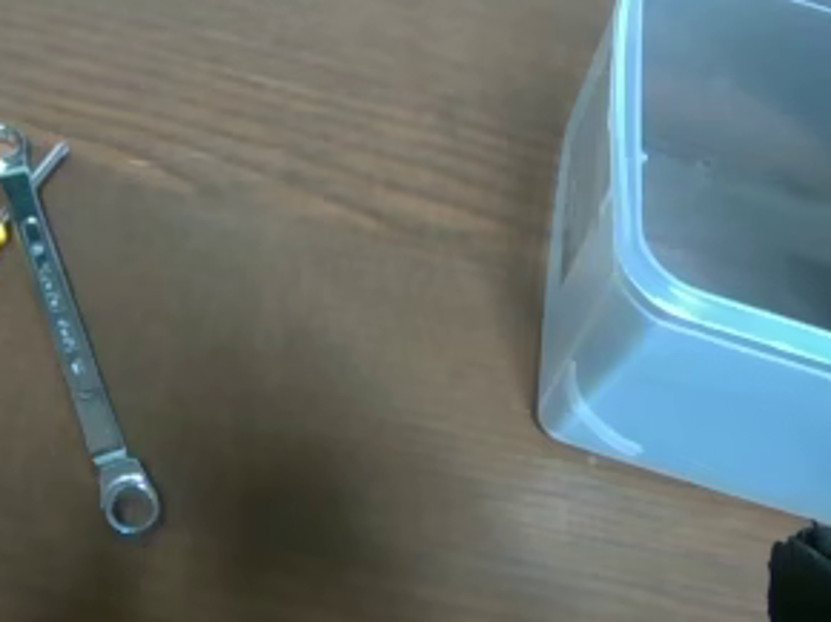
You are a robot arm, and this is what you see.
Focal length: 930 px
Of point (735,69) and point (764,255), point (764,255) is lower.
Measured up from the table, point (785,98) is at 4.4 centimetres.
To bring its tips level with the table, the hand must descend 17.3 centimetres.
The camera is 26.7 centimetres above the table.
